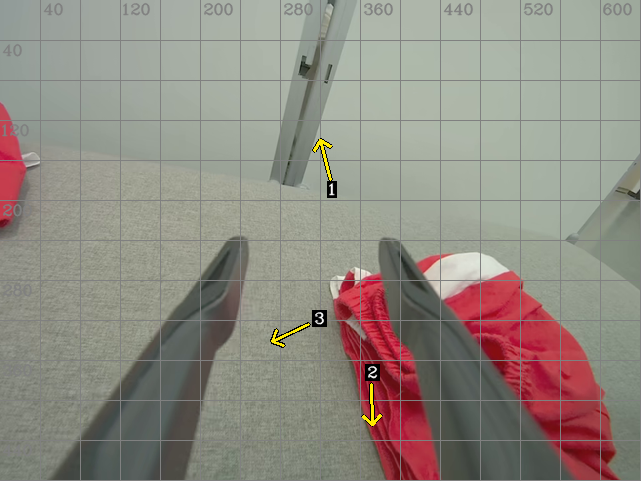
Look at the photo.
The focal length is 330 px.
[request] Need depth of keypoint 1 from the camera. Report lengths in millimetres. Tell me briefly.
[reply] 715 mm, roughly.
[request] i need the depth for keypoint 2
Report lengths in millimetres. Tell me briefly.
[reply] Its depth is about 195 mm.
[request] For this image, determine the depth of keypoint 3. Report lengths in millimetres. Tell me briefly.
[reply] 222 mm or so.
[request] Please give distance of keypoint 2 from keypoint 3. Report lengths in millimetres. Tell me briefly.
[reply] Just about 79 mm.
